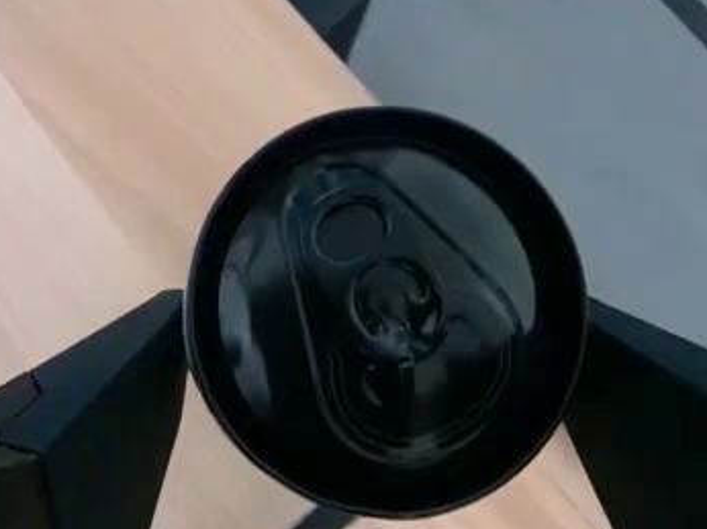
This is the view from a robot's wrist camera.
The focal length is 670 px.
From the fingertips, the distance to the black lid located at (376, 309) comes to 20 millimetres.
